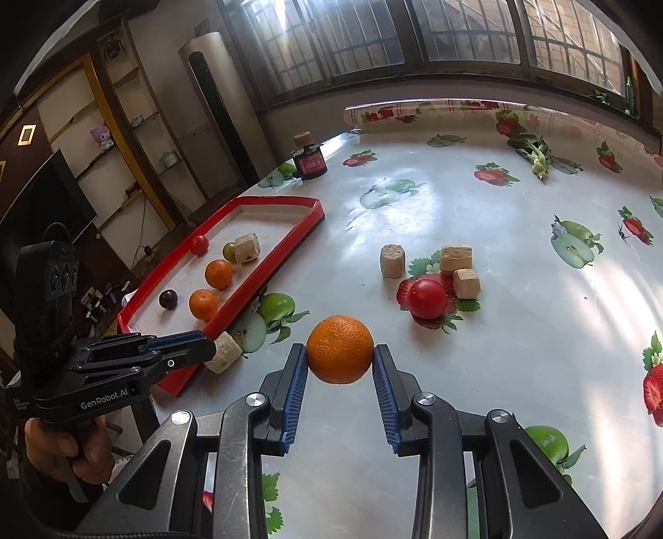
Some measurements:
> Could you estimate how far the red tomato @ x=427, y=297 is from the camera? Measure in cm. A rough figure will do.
I'd estimate 19 centimeters.
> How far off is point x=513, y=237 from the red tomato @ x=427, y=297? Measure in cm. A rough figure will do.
My estimate is 14 centimeters.
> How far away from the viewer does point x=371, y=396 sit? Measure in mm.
I'd say 171 millimeters.
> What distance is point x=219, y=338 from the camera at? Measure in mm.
218 millimeters or so.
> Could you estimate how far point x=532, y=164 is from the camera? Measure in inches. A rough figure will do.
Around 12 inches.
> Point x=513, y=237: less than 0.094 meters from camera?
no
